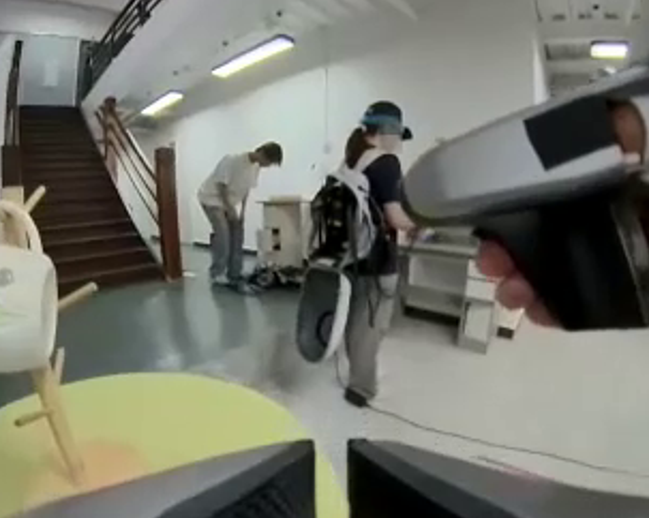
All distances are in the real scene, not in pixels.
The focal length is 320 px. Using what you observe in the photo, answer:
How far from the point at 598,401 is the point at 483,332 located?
34.71 inches

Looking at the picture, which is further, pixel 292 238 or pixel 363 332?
pixel 292 238

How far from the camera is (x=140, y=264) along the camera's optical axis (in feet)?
9.847

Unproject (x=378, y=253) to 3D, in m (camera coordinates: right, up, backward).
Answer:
(0.225, 0.024, -1.346)

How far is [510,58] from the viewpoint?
1.992 metres

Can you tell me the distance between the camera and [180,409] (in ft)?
1.479

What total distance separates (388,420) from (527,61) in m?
2.572

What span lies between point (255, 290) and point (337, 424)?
4.748 feet

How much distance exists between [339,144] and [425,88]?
0.933 meters

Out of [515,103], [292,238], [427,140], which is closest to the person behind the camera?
[515,103]

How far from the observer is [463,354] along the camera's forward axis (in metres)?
2.022

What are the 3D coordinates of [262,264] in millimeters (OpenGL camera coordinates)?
(-577, -46, -2977)

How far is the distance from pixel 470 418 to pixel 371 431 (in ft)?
1.668

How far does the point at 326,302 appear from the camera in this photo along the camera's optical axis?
1.418m

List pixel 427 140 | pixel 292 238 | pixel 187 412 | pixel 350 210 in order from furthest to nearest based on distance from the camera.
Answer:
pixel 292 238 > pixel 427 140 > pixel 350 210 > pixel 187 412

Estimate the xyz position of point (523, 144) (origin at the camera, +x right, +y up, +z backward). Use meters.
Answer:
(0.057, 0.034, -0.083)

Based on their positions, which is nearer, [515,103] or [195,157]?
[515,103]

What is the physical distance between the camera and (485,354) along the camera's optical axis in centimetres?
199.5

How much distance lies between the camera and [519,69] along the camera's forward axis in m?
1.971

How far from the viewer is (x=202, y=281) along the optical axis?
285.4 centimetres

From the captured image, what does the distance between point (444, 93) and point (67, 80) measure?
725.9cm

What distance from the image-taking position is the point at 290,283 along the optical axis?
2.659m

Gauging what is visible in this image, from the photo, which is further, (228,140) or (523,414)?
(228,140)
